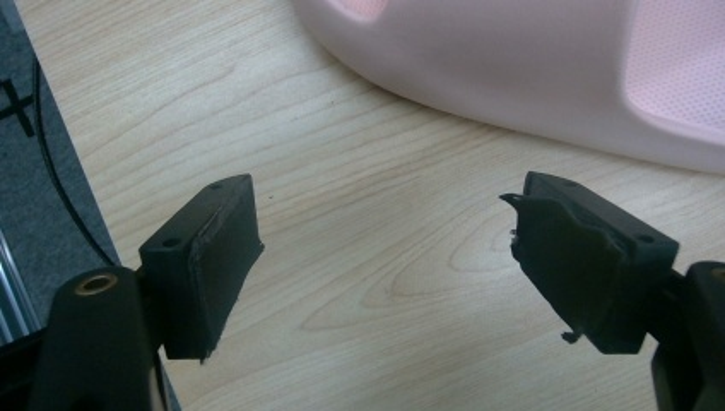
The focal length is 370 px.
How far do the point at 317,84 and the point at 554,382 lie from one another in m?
0.184

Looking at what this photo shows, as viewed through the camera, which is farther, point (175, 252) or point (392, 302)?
point (392, 302)

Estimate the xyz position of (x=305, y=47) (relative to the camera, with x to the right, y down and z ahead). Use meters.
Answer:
(-0.028, -0.078, 0.182)

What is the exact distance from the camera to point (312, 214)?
0.594 ft

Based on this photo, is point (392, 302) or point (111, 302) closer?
point (111, 302)

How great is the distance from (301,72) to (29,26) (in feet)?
0.461

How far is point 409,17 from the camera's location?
0.452ft

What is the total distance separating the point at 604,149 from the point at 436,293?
102mm

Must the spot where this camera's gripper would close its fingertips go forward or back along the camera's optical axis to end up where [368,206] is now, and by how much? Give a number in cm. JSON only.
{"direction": "forward", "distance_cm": 7.2}

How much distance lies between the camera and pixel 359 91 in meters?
0.181

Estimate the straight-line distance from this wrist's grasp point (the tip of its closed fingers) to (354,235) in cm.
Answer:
7.6

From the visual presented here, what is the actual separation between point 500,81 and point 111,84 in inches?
7.30

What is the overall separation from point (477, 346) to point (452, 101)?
115mm

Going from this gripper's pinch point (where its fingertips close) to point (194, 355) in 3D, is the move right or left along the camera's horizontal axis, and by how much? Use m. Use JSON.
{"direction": "left", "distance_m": 0.040}

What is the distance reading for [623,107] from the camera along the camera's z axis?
0.143m

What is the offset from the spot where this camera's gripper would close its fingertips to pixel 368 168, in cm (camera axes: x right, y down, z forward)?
(-0.2, -1.3, 7.3)

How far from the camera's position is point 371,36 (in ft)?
0.490

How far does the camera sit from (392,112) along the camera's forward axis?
7.10 inches

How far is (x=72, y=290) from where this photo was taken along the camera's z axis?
0.225 feet

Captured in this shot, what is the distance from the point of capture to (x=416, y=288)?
17.9 centimetres

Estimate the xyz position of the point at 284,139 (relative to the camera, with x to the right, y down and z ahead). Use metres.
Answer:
(-0.038, -0.032, 0.182)

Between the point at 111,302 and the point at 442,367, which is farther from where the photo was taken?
the point at 442,367

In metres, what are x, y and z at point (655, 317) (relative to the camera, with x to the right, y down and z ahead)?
(0.058, 0.022, 0.073)

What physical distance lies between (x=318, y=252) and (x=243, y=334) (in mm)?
55

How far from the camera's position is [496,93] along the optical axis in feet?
0.503
